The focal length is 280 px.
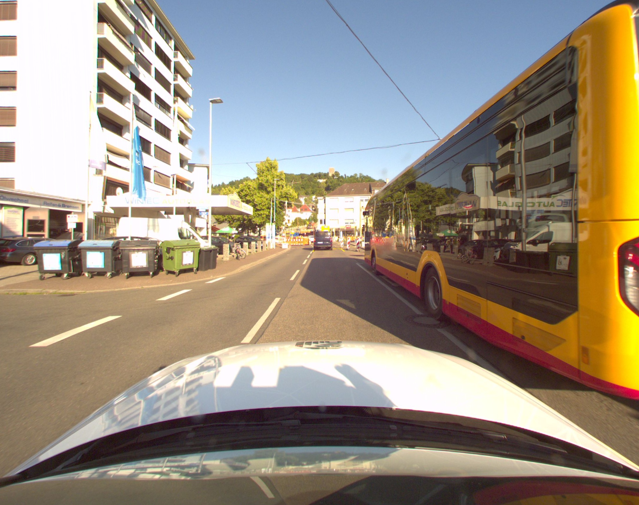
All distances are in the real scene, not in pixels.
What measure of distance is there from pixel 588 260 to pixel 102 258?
13273 millimetres

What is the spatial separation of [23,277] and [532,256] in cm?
1617

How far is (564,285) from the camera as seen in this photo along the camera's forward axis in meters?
2.35

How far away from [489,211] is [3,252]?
20.7 meters

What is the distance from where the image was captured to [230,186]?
65030 mm

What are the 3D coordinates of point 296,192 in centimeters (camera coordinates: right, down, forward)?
(-408, -1011, 4797)

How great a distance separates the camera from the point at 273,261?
18.5 meters

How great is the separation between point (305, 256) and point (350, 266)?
7.68 metres

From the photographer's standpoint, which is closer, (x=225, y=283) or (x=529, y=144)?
(x=529, y=144)

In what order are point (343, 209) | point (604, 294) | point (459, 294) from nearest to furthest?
point (604, 294), point (459, 294), point (343, 209)

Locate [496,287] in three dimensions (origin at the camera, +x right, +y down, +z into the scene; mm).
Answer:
(1980, 382, 3274)

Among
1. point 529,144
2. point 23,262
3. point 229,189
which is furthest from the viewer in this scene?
point 229,189

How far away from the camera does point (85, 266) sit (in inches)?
412

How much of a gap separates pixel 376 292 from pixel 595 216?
5.72m

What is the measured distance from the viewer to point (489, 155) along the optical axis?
3333 millimetres

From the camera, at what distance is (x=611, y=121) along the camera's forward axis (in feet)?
6.54

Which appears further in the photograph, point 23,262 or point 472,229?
point 23,262

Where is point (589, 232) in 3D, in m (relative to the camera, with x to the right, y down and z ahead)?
(2.00, -0.15, 2.15)

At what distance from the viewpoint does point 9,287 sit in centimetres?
902

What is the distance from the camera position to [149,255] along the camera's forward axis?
10.9 m

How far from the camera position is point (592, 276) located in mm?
2149

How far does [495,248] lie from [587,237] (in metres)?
1.09

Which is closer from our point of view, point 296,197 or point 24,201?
point 24,201
